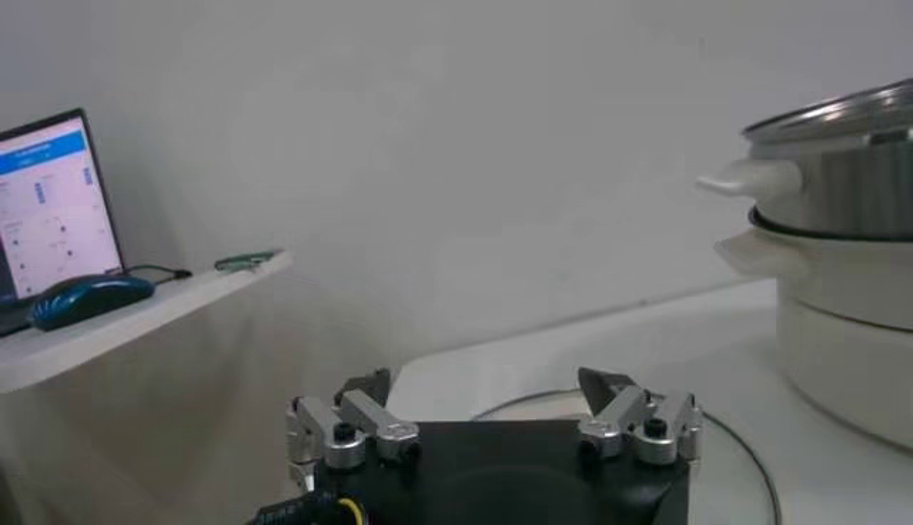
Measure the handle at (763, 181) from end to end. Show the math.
Actual size ≈ 7.5 cm
Opposite edges: (698, 181), (801, 181)
Size in the image = 801 − 698 = 103 px
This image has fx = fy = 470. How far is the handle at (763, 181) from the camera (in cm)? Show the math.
Distance = focal length × actual size ÷ size in the image = 470 × 7.5 ÷ 103 = 34.2 cm
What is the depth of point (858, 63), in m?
0.572
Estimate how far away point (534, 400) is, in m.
0.490
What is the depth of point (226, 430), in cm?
78.5
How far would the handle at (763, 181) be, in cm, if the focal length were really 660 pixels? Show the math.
Distance = focal length × actual size ÷ size in the image = 660 × 7.5 ÷ 103 = 48.1 cm
